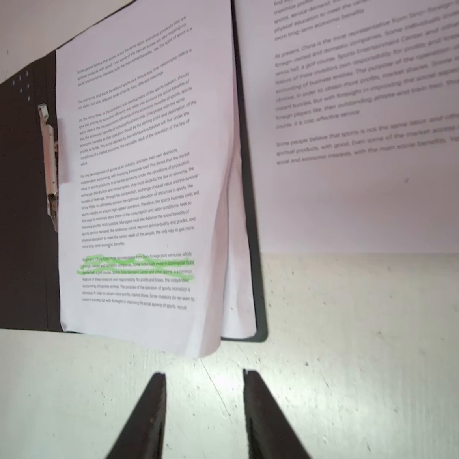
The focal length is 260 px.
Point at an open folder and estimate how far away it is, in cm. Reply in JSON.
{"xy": [0, 204], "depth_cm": 36.1}
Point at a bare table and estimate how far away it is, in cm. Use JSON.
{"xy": [370, 347], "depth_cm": 17.4}
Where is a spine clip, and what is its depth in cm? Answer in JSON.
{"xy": [50, 163], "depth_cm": 28.6}
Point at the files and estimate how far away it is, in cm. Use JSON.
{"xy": [140, 183], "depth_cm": 26.0}
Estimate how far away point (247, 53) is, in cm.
21.4
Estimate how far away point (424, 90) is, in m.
0.164
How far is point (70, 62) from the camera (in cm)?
30.5
